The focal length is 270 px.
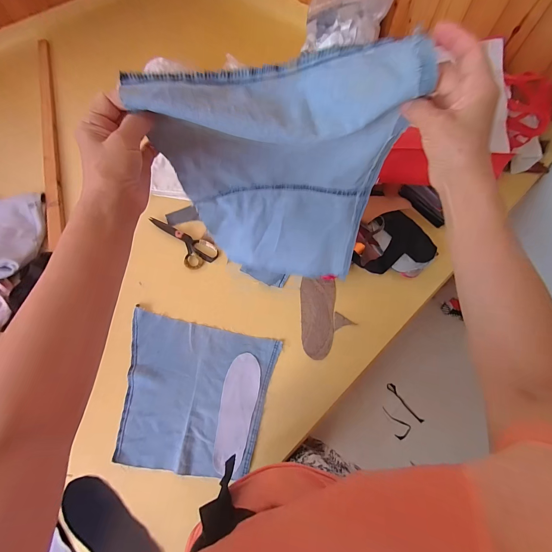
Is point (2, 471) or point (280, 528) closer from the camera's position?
point (2, 471)

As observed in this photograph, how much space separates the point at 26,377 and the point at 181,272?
1.687 ft

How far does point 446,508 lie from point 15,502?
0.316 metres

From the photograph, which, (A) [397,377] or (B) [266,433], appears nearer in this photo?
(B) [266,433]

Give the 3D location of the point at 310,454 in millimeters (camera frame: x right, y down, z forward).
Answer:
(66, 343, 513)

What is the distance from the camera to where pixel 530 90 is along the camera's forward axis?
0.654 m

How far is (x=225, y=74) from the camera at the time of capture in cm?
28.4

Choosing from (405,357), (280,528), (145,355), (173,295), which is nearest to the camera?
(280,528)

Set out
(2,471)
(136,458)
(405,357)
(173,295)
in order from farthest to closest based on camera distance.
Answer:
(405,357) > (173,295) > (136,458) > (2,471)

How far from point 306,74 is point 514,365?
0.350m

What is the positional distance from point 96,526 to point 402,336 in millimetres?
1038

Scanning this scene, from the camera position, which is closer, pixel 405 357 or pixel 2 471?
pixel 2 471

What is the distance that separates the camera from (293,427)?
1.828 ft

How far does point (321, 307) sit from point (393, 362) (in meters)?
0.605

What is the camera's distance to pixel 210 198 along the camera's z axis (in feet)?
1.454

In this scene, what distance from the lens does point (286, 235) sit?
540 millimetres

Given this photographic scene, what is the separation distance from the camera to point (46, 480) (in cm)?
19.7

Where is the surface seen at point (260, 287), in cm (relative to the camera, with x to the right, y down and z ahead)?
(-4.0, 2.8, 67.9)

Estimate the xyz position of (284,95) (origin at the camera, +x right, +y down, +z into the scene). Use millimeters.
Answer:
(9, -196, 291)

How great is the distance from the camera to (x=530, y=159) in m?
0.703

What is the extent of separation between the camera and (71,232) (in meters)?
0.213

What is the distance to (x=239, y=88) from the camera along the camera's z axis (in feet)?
0.933

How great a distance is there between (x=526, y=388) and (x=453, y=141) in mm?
225
